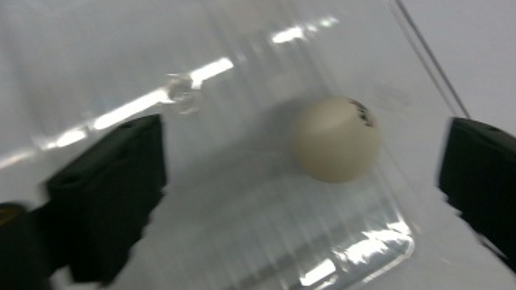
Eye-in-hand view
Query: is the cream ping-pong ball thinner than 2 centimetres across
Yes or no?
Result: no
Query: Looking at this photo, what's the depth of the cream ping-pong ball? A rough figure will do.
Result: 14 centimetres
